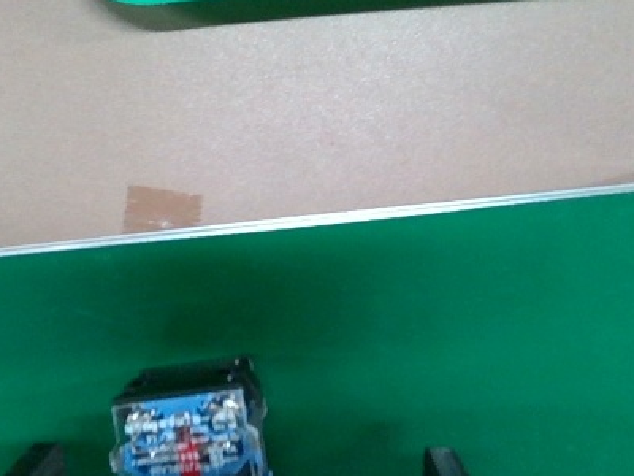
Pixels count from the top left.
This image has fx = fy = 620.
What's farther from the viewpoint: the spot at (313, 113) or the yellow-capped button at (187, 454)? the spot at (313, 113)
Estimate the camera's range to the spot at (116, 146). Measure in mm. approx. 233 mm
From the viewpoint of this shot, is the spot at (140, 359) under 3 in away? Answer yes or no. no
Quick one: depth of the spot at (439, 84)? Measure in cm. approx. 23.5 cm
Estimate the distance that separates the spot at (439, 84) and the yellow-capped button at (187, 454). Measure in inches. approx. 6.5 in
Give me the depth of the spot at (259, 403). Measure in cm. approx. 15.2 cm
